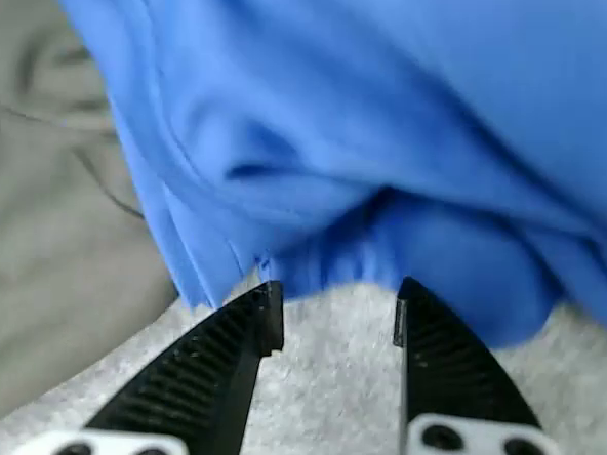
- For this image, determine the depth of pixel (61,207). Report lengths in centimeters. Leave out the unit.
= 13.9
- Estimate depth: pixel (575,359). Report lengths in centimeters. Leave out the unit.
= 15.4
- Can you tell if pixel (529,211) is closer to the camera than pixel (225,439)?
= no
- camera to pixel (140,416) distance pls
Report lengths in centimeters. Leave out the unit.
= 8.2
- please estimate depth for pixel (440,263)
Report lengths in centimeters. Leave out the unit.
= 12.6
- How far would I have to move to get from pixel (575,359) to pixel (225,439) in a straight line, in centimeters? Leave out the unit.
= 12.4
